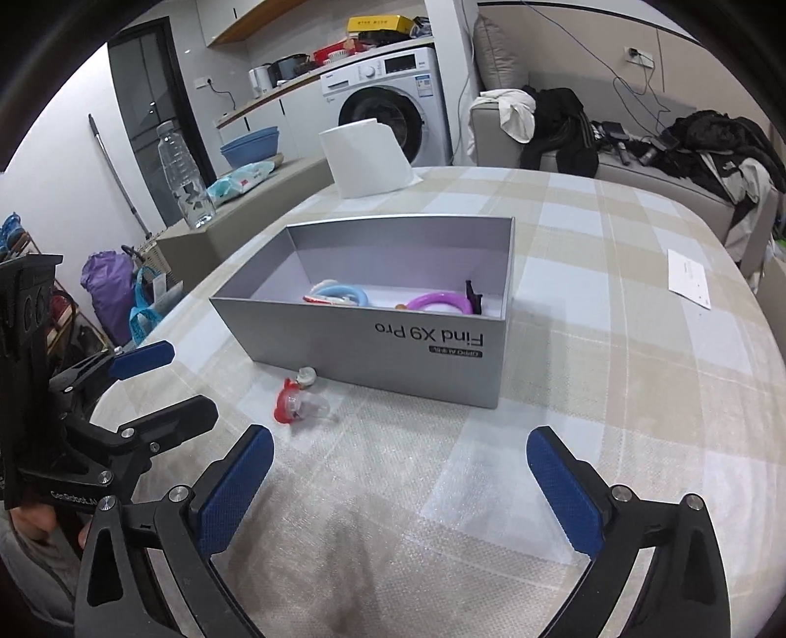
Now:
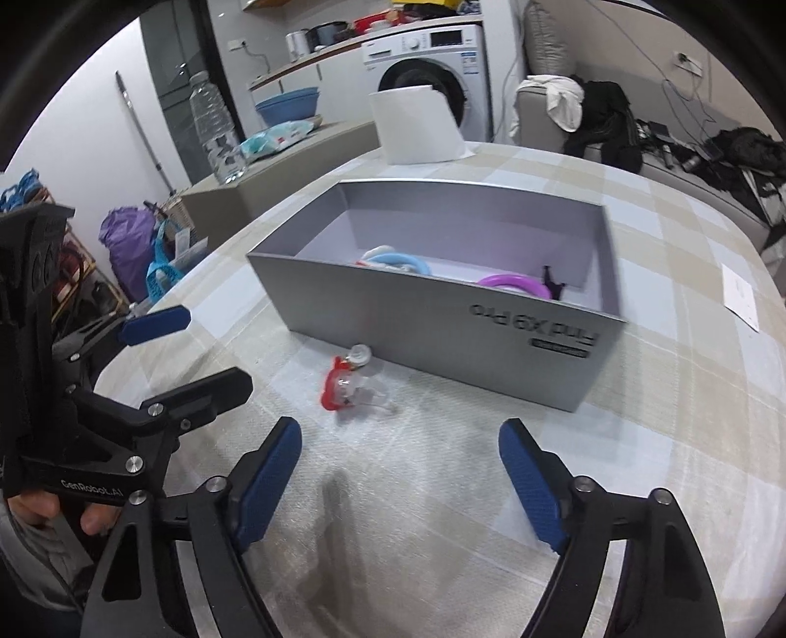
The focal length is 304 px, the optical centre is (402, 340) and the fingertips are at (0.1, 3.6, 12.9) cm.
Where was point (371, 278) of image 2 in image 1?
[312, 312]
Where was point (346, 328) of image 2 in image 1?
[296, 355]
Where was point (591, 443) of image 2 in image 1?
[512, 435]
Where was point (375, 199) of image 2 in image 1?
[320, 240]
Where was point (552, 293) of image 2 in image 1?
[472, 304]
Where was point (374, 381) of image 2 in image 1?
[319, 396]
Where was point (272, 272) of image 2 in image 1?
[232, 313]
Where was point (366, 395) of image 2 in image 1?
[313, 409]
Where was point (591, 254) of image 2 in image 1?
[506, 264]
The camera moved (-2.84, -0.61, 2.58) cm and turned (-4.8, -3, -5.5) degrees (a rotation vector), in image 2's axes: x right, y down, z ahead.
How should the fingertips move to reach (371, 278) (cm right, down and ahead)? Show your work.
In image 1: (312, 312)
Lens distortion: too large to triangulate
Estimated depth ≈ 11.9 cm
Right of the camera = (x − centre x) × depth ÷ focal length = (371 − 402) × 11.9 ÷ 304 = -1.2 cm
Down from the camera = (y − centre y) × depth ÷ focal length = (278 − 340) × 11.9 ÷ 304 = -2.4 cm
From the fingertips = (right, down, depth) − fingertips = (-1.2, -2.4, 11.9) − (0.1, 3.6, 12.9) = (-1.3, -6.0, -1.0) cm
Is that point where the fingertips would close? no
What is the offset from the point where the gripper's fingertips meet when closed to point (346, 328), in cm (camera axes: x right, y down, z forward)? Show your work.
In image 1: (296, 355)
Lens distortion: too large to triangulate
Estimated depth ≈ 15.8 cm
Right of the camera = (x − centre x) × depth ÷ focal length = (346 − 402) × 15.8 ÷ 304 = -2.9 cm
Down from the camera = (y − centre y) × depth ÷ focal length = (328 − 340) × 15.8 ÷ 304 = -0.6 cm
From the fingertips = (right, down, depth) − fingertips = (-2.9, -0.6, 15.8) − (0.1, 3.6, 12.9) = (-3.0, -4.2, 2.9) cm
Is that point where the fingertips would close? no
